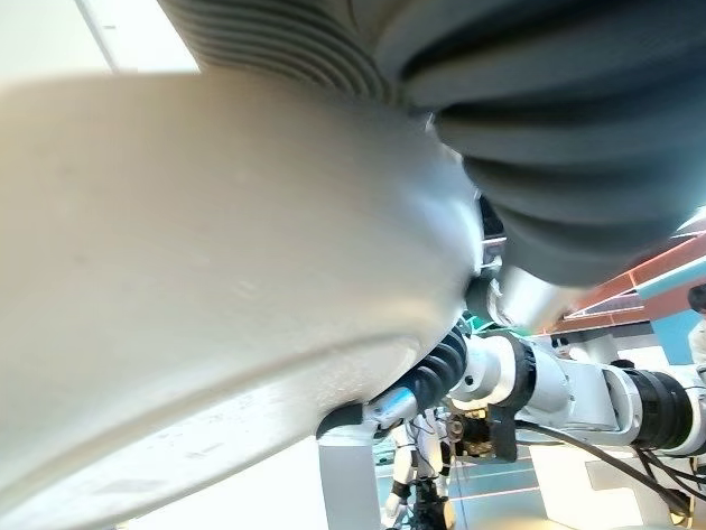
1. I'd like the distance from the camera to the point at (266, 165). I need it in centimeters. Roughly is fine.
Roughly 8cm from the viewpoint.
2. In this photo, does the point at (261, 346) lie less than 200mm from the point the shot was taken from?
Yes
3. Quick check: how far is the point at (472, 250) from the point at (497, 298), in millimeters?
About 23mm, straight-line.
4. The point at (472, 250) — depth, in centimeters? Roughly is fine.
It's roughly 12cm from the lens.
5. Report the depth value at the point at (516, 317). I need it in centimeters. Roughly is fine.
Looks like 13cm.
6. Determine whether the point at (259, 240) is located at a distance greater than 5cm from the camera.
Yes
